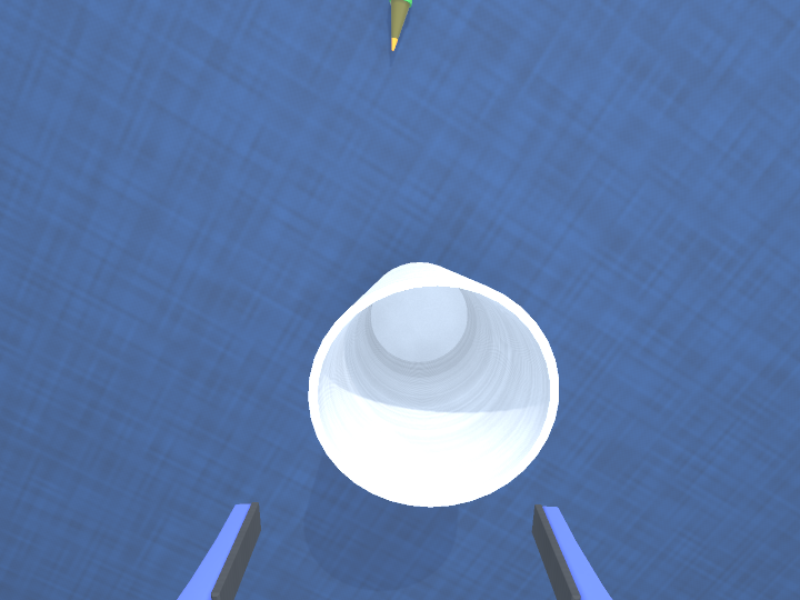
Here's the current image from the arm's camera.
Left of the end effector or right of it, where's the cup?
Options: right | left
right
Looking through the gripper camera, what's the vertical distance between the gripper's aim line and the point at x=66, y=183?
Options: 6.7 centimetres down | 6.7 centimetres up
6.7 centimetres up
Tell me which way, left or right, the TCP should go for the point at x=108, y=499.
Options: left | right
left
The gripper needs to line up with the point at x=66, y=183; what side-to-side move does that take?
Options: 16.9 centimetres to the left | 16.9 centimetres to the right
16.9 centimetres to the left
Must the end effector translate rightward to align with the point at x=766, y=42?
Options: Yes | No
Yes
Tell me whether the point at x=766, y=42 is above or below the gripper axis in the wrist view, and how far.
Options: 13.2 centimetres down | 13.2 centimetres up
13.2 centimetres up
